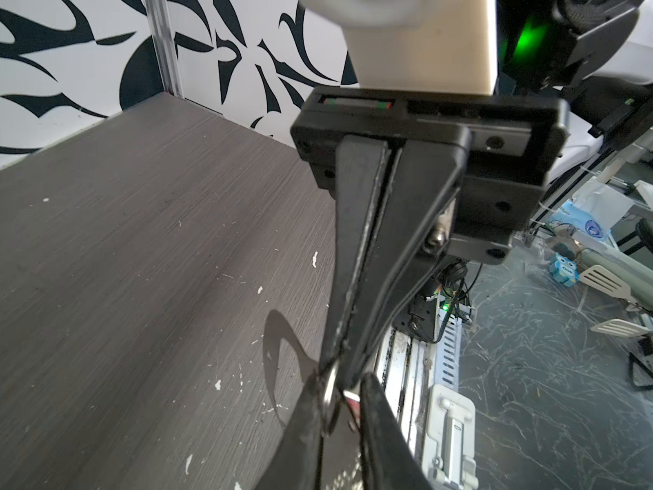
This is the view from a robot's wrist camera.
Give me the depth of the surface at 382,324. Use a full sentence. Looking through the camera, the surface at 382,324 is about 10.6 cm away.
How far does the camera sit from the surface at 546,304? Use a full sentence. From the lens, the surface at 546,304 is about 53.7 cm away.
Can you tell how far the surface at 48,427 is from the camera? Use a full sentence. Looking through the camera, the surface at 48,427 is about 31.7 cm away.
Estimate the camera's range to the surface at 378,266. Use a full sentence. From the lens, the surface at 378,266 is about 8.9 cm away.
